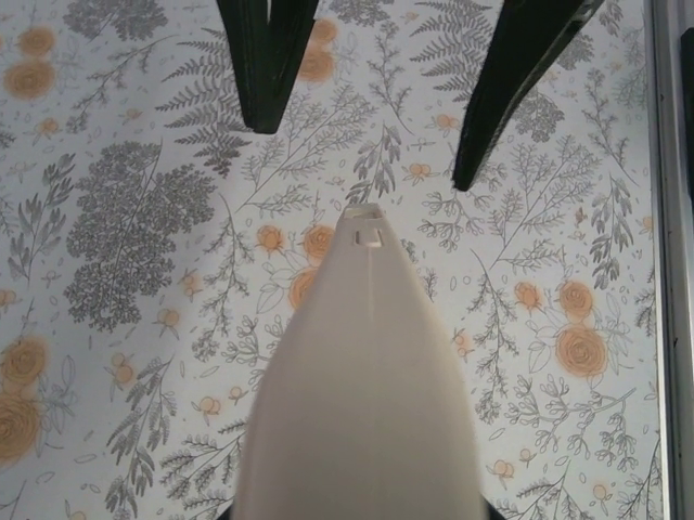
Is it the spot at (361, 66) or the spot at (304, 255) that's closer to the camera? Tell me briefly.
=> The spot at (304, 255) is closer.
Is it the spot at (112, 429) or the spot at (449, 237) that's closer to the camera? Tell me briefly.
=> The spot at (112, 429) is closer.
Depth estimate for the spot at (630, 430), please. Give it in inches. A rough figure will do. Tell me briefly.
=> Approximately 13 in.
